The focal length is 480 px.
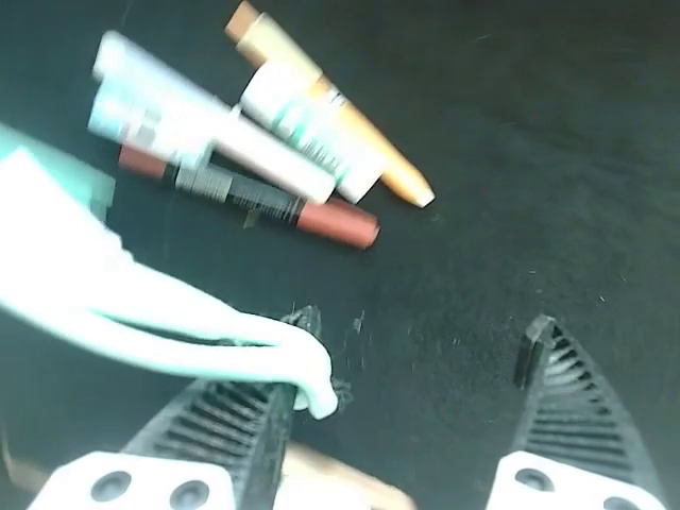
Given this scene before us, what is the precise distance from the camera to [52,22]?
0.911 ft

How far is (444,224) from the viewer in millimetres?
268

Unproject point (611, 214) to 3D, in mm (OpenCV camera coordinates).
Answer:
(154, -19, 270)

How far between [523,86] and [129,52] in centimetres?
22.4

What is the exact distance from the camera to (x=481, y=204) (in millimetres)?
269

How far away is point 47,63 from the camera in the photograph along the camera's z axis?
0.277m

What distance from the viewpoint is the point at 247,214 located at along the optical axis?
0.885 ft

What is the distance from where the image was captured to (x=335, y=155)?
10.58 inches

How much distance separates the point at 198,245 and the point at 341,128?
0.340ft

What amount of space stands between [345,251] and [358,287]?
21 millimetres

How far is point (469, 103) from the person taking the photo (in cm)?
27.3

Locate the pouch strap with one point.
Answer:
[159,308]

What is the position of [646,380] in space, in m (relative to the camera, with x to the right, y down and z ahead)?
(0.170, 0.072, 0.263)

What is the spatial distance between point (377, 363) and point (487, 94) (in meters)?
0.163

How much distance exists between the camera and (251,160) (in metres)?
0.268
